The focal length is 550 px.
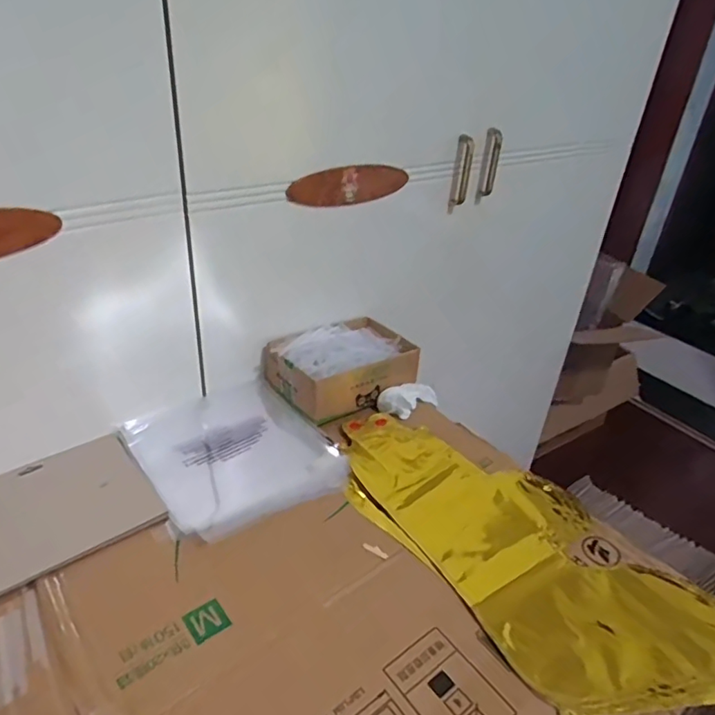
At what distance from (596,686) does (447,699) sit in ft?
0.428

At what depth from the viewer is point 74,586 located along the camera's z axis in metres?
0.495

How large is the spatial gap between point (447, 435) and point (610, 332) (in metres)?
1.208

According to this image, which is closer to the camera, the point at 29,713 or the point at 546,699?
the point at 29,713

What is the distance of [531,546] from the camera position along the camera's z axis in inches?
23.12

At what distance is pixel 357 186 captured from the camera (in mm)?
761

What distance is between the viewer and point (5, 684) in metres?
0.423

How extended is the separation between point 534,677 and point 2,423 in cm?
62.7

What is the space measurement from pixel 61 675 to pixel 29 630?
0.054 meters

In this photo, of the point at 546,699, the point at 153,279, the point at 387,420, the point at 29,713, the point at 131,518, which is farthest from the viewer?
the point at 387,420

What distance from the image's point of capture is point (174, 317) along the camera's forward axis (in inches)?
27.40

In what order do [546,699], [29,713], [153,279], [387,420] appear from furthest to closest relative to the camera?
[387,420]
[153,279]
[546,699]
[29,713]

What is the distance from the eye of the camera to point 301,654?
1.516 ft

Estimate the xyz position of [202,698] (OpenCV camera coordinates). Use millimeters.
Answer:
(-123, 271, 430)

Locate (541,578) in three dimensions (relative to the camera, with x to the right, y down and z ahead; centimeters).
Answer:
(18.4, 22.1, 55.2)

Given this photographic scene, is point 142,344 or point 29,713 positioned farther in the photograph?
point 142,344

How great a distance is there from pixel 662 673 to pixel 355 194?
637 millimetres

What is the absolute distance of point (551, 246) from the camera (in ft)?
3.986

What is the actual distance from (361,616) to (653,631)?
274mm

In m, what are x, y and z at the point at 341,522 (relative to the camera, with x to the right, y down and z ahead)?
(-0.018, 0.177, 0.589)

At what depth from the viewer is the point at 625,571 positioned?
57.6 centimetres

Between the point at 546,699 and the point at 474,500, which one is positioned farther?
the point at 474,500

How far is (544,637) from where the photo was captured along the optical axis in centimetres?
50.0
